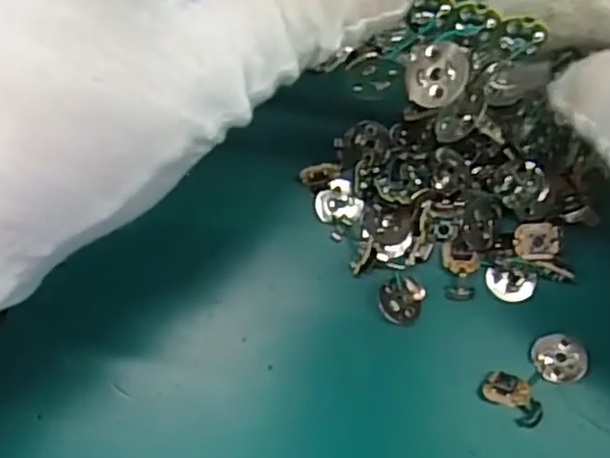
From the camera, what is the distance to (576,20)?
0.537 feet

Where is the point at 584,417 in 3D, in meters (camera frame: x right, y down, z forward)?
(0.087, 0.058, 0.224)

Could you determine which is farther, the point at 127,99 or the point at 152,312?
the point at 152,312

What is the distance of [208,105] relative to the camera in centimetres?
14.4

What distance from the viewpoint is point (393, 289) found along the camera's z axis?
229mm

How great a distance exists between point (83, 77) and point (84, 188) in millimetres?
21

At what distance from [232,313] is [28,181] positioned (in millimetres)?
163

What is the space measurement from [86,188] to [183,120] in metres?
0.023

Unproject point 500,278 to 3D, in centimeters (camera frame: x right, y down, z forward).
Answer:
(6.3, 1.6, 23.2)

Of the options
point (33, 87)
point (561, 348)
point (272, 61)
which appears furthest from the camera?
point (561, 348)

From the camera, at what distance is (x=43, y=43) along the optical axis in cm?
13.0

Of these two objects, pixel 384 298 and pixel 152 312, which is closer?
pixel 384 298

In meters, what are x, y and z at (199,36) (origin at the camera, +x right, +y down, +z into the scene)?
(-0.021, -0.038, 0.142)

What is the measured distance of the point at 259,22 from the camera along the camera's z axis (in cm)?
14.8

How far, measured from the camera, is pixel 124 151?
0.137 m

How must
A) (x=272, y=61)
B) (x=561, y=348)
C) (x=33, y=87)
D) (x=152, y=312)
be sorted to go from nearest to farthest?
(x=33, y=87)
(x=272, y=61)
(x=561, y=348)
(x=152, y=312)

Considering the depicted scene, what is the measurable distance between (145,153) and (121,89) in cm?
1.3

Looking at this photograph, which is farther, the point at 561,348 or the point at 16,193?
the point at 561,348

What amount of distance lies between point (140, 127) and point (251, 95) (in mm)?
25

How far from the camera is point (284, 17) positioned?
0.151 metres

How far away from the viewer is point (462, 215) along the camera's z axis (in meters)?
0.228

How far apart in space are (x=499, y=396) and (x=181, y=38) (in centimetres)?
14.4

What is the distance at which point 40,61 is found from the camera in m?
0.130
